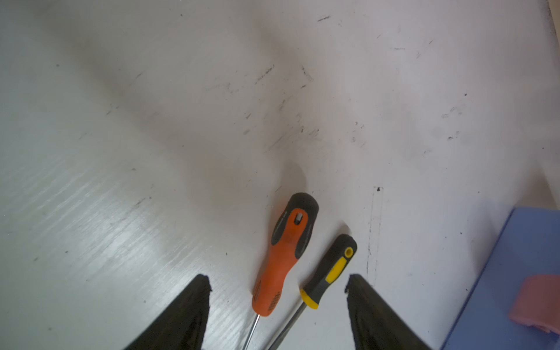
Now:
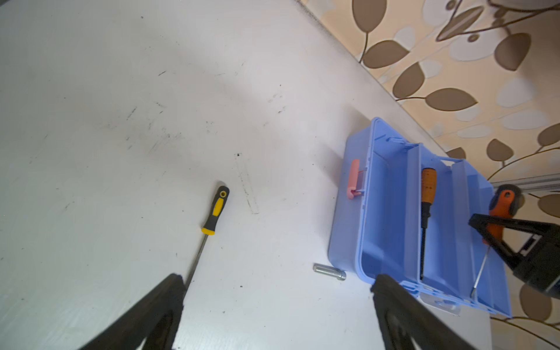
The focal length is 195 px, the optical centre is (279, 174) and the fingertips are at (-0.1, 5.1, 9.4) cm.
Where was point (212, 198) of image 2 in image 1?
[328, 247]
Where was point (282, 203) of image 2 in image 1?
[406, 279]
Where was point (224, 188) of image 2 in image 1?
[351, 242]
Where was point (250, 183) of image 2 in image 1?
[379, 237]
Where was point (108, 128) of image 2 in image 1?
[228, 91]
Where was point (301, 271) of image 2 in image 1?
out of view
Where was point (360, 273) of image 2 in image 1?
out of view
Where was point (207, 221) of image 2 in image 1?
[312, 282]
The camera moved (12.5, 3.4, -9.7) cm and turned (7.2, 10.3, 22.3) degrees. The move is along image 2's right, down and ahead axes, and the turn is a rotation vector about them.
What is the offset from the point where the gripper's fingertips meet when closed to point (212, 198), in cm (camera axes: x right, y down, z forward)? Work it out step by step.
Match in image 1: (328, 247)
Lens distortion: small
Without the rotation = (328, 247) rotated by (-7.2, -10.3, -22.3) degrees = (323, 254)
Parallax in x = 323 − 212 = 111 px
Pixels from centre = 323 − 279 = 44 px
Depth = (focal length × move right − pixels from centre × move ahead) / parallax = (195 × 12.5 − 44 × (-9.7)) / 111 = (2437.5 − (-426.8)) / 111 = 2864.3 / 111 = 25.8 cm
Right of the camera ≈ -8.9 cm
Down from the camera ≈ 2.9 cm
Offset = (right, down, depth) − fingertips = (-8.9, 2.9, 25.8) − (-0.1, 5.1, 9.4) = (-8.8, -2.2, 16.4) cm
Is that point where the fingertips would close? no
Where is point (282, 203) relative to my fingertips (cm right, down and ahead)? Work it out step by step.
Match in image 1: (406, 279)
Lens distortion: small
Without the rotation = (406, 279) rotated by (-7.2, -10.3, -22.3) degrees = (399, 250)
Parallax in x = 399 − 282 = 117 px
Pixels from centre = 399 − 279 = 120 px
Depth = (focal length × move right − pixels from centre × move ahead) / parallax = (195 × 12.5 − 120 × (-9.7)) / 117 = (2437.5 − (-1164)) / 117 = 3601.5 / 117 = 30.8 cm
Right of the camera ≈ 0.4 cm
Down from the camera ≈ 4.2 cm
Offset = (right, down, depth) − fingertips = (0.4, 4.2, 30.8) − (-0.1, 5.1, 9.4) = (0.5, -0.9, 21.4) cm
Is that point where the fingertips would close? no
